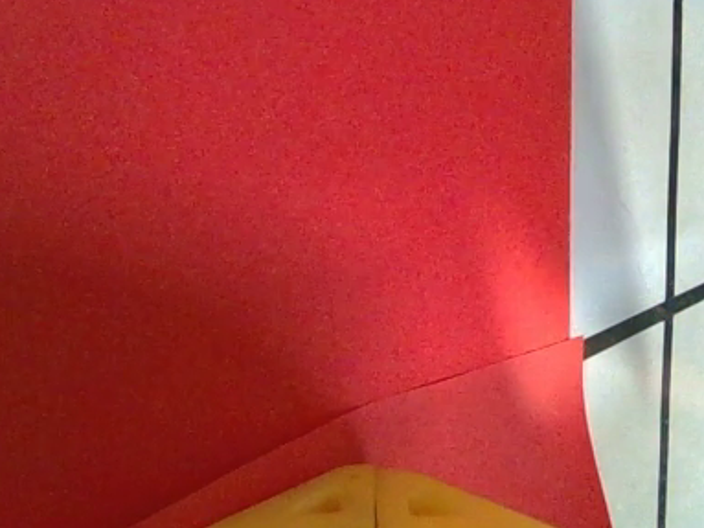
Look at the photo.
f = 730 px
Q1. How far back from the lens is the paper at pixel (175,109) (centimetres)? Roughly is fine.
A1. Roughly 7 cm.

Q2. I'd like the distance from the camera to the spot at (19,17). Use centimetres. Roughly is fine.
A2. 6 cm or so.

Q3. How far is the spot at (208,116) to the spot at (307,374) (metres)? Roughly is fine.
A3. Approximately 0.03 m.

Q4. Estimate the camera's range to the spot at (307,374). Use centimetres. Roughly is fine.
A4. 9 cm, roughly.

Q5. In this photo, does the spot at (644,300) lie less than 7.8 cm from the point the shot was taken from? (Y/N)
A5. N.

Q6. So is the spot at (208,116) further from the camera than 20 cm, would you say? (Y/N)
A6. N.

